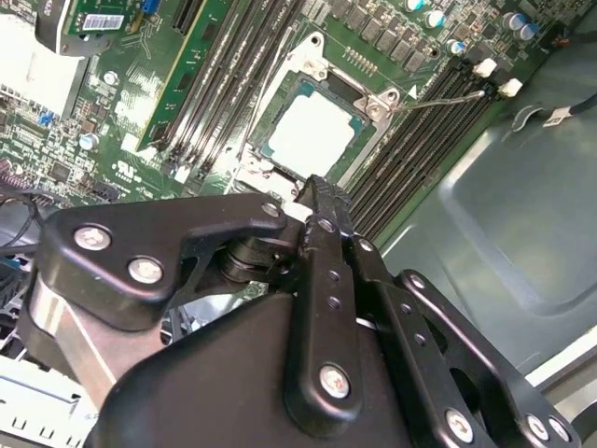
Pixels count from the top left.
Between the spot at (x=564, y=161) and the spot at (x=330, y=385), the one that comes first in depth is the spot at (x=330, y=385).
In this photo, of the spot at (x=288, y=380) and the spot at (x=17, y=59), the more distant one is the spot at (x=17, y=59).
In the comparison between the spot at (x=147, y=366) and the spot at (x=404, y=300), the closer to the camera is the spot at (x=147, y=366).
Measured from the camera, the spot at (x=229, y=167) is twenty-five centimetres away.
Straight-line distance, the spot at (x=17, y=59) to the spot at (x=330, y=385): twenty-five centimetres.
